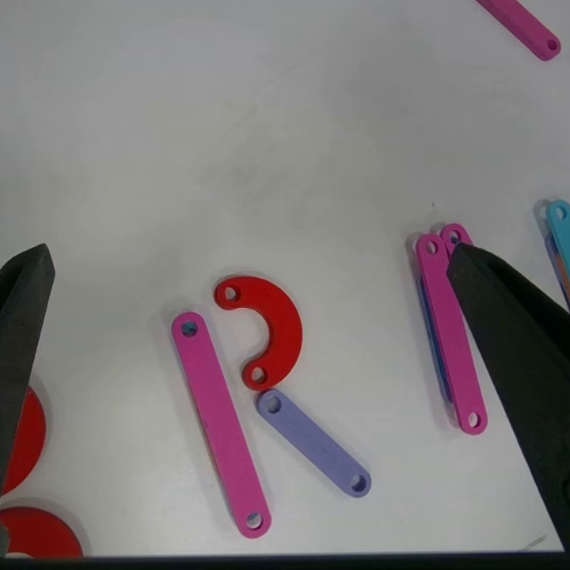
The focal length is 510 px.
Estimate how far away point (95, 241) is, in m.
0.297
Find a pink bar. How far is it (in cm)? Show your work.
Pixel: (204, 373)
Edges: (183, 314), (258, 536)
Size in the image = √((258 - 183)² + (536 - 314)²) = 234 px
Actual size ≈ 13.2 cm
Distance = focal length × actual size / size in the image = 510 × 13.2 / 234 = 28.8 cm
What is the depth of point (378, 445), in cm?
31.5
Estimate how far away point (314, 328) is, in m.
0.318
